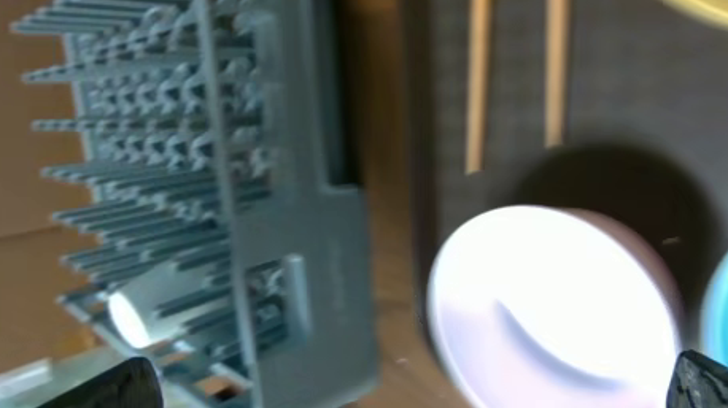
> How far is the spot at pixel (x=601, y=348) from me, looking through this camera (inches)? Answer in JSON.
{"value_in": 9.8}
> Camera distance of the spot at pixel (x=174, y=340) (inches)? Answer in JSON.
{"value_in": 19.7}
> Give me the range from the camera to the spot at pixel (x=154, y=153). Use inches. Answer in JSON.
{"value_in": 22.1}
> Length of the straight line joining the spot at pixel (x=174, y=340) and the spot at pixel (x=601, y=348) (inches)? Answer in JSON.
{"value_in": 15.5}
